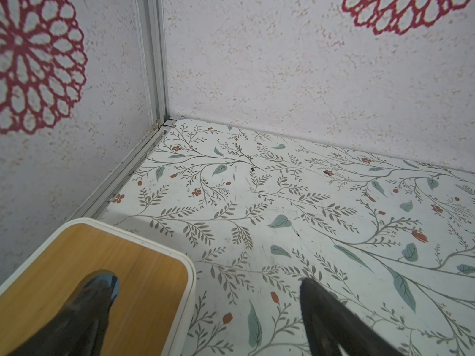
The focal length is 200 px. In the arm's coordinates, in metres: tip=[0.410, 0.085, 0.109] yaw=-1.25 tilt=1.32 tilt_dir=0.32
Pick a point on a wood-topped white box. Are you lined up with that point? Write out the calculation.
Wood-topped white box: at (94, 252)
Going straight down, the gripper lands at: (203, 346)
Gap right in the image ≈ -0.086 m
Gap up in the image ≈ 0.043 m
Image right, in the arm's axes = (cos(yaw), sin(yaw)) = (cos(-1.25), sin(-1.25)) = (0.315, -0.949)
Image up, in the arm's axes = (-sin(yaw), cos(yaw)) = (0.949, 0.315)
Move = gap right × image right + gap up × image up = -0.086 × (0.315, -0.949) + 0.043 × (0.949, 0.315) = (0.014, 0.095) m
Target = tip + move = (0.410, 0.085) + (0.014, 0.095) = (0.424, 0.180) m
Length of the move = √(0.014² + 0.095²) = 0.096 m
Lined up (within 0.02 m)? 0.096 ≥ 0.02, so no
